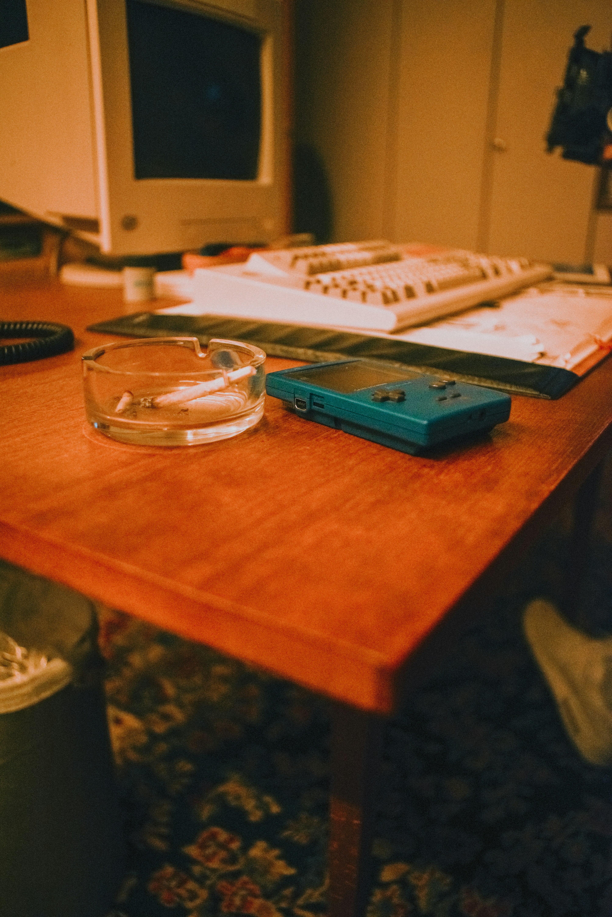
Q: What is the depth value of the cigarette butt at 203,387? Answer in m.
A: Roughly 0.553 m from the viewpoint.
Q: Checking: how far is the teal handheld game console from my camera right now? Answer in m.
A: I'd say 0.539 m.
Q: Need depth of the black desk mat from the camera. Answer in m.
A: I'd estimate 0.700 m.
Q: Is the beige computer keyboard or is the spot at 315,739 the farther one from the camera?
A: The spot at 315,739 is the farther one.
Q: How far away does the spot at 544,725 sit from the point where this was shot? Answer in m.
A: Its depth is about 1.047 m.
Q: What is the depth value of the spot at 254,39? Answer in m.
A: I'd estimate 1.156 m.
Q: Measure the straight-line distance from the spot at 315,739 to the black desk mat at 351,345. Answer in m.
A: Approximately 0.499 m.
